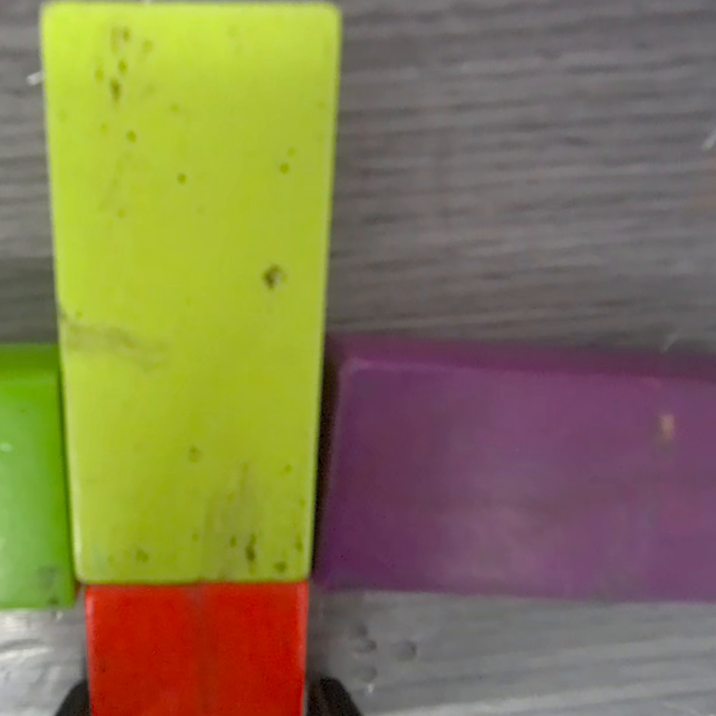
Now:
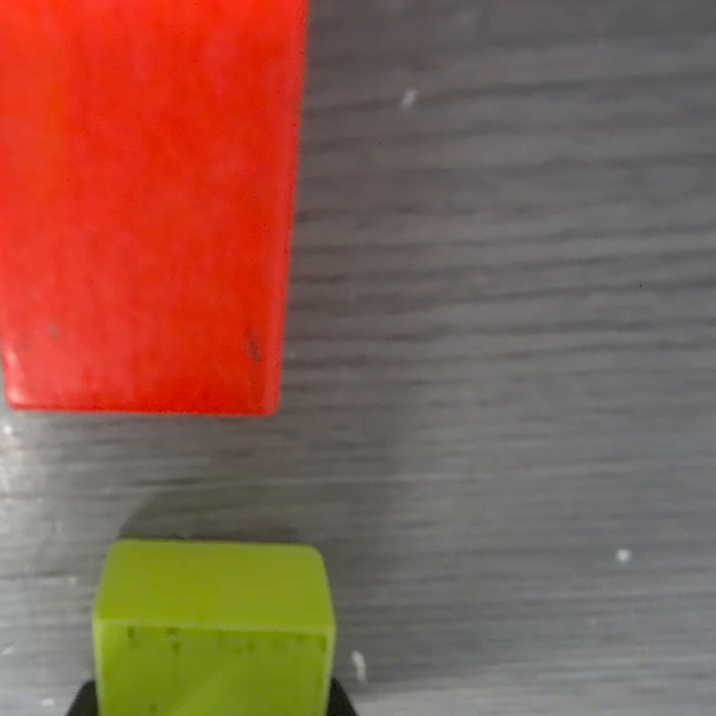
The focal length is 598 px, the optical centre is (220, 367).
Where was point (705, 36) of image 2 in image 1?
[570, 666]
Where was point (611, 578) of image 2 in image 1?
out of view
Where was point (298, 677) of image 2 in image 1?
moved
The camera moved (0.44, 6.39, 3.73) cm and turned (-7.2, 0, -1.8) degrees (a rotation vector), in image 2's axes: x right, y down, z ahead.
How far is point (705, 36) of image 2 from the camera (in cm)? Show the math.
In image 1: (570, 666)
Lens distortion: small, but non-square pixels can throw off triangulation
Depth by eye: about 6.0 cm
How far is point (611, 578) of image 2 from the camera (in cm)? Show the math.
In image 1: out of view, so can't triangulate
Depth by eye: about 8.6 cm
